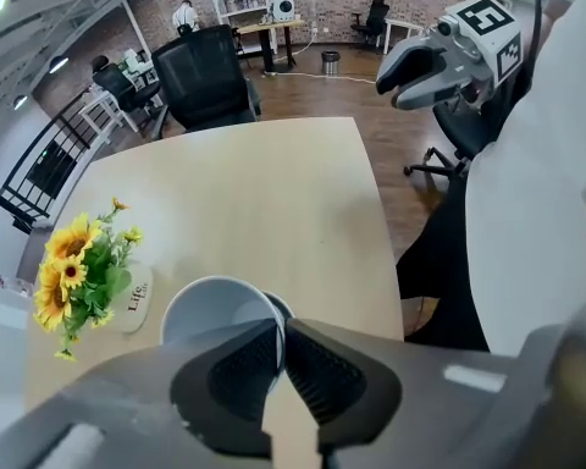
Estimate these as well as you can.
Distance of the spot at (x=133, y=320) from the lens? Roughly is fine. Reply in plain English.

8 in or so.

Find which of the spot at (x=221, y=93) and the spot at (x=325, y=199) lies farther from the camera. Reply in plain English.

Probably the spot at (x=221, y=93).

I need to know: is the spot at (x=304, y=148) nearer the camera than the spot at (x=308, y=115) is? (Y/N)

Y

Guess how far the spot at (x=374, y=216) is from the lens. Roughly is fine. Reply in plain English.

Roughly 12 in from the viewpoint.

Less than 9 in between the lens and the spot at (x=271, y=192)? (Y/N)

N

Work out how far the spot at (x=325, y=199) is from the spot at (x=133, y=320). Roughly is fine. Reply in plain English.

They're about 15 in apart.

Length of the straight line joining the spot at (x=271, y=192) and the spot at (x=374, y=216)? Roughly is fine. Reply in plain English.

Roughly 7 in.

